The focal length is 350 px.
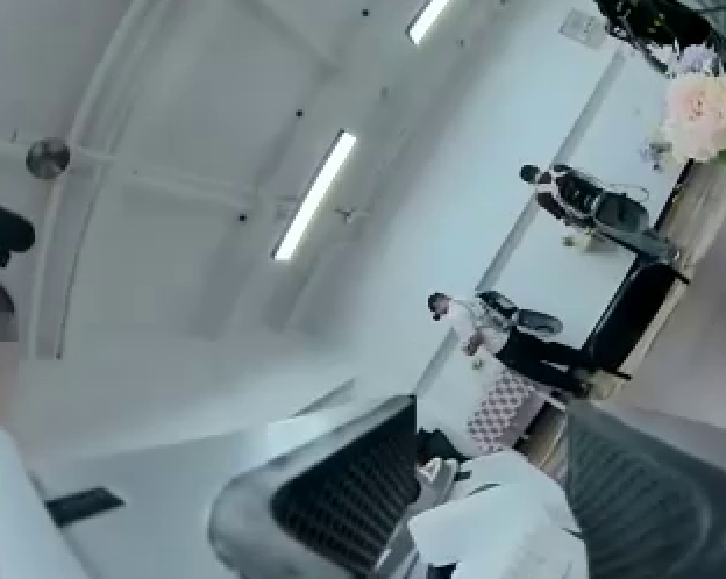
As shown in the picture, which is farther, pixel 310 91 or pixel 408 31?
pixel 310 91

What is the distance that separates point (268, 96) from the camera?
2525 millimetres

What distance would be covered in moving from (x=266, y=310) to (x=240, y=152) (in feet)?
6.058

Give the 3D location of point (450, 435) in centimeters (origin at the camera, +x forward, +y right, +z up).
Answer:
(376.2, 86.8, -162.9)

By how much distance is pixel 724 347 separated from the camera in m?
0.354

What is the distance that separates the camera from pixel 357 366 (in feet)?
13.948

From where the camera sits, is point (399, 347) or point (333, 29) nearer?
point (333, 29)

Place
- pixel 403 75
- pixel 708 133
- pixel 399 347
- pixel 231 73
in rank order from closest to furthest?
pixel 708 133 < pixel 231 73 < pixel 403 75 < pixel 399 347

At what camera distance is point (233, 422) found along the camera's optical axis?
109.97 inches

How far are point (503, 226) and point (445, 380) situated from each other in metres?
1.781

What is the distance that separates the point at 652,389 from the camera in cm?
52.1

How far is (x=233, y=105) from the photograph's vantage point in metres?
2.390

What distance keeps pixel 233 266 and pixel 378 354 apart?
1.784 meters

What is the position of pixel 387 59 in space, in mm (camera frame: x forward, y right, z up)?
(2977, 105, 2172)

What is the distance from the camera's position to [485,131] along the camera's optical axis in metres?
3.287

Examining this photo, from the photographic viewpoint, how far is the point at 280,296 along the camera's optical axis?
413.9cm

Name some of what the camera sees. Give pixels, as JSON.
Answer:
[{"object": "lid", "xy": [515, 570]}]

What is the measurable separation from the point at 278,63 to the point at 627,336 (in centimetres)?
277.0
